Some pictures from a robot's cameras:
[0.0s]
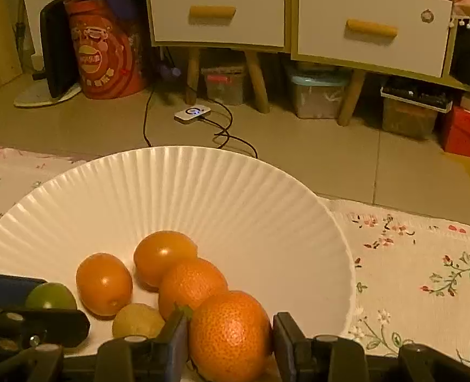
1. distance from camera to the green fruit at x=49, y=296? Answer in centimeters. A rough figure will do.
About 17 cm.
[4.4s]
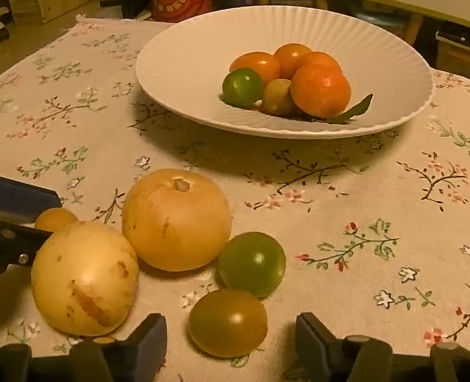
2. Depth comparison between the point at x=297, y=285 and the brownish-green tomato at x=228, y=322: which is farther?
the point at x=297, y=285
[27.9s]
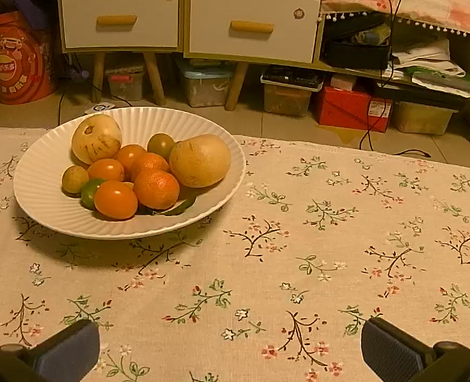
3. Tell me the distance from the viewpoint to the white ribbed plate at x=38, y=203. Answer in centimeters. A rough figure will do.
It's about 31 cm away.
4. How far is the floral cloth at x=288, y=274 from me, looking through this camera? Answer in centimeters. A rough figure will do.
Around 31 cm.
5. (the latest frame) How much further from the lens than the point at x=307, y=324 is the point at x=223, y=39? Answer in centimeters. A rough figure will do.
Estimated 85 cm.
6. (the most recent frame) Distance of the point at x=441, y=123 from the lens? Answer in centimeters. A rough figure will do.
It's 124 cm away.
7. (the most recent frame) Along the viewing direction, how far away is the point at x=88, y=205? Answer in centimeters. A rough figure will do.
Around 33 cm.
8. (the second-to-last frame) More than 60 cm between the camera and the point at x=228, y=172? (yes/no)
no
